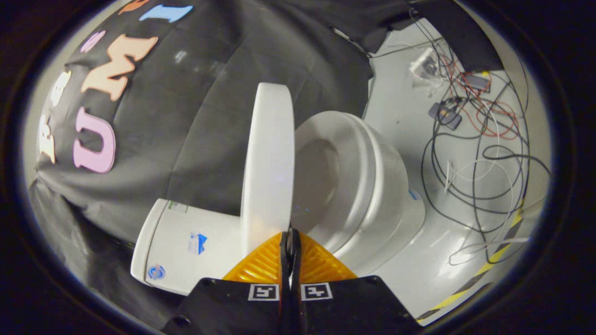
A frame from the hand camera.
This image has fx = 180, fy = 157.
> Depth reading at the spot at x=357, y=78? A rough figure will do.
80 centimetres.
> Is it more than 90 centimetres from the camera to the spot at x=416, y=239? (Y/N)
N.
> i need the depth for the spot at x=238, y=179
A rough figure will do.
76 centimetres.
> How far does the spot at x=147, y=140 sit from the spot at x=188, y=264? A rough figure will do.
59 centimetres.
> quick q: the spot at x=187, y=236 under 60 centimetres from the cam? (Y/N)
Y.
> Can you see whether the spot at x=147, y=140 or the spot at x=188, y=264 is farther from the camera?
The spot at x=147, y=140.
